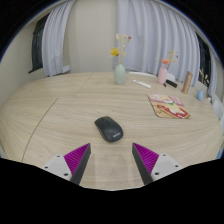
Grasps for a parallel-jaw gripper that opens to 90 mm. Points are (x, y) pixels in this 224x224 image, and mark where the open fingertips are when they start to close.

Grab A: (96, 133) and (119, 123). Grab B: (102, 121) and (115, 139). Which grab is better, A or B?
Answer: A

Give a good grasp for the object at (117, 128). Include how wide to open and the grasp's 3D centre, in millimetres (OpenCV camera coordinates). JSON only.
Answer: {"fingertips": [[97, 136], [122, 127]], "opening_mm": 85, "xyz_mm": [-5, 61, 264]}

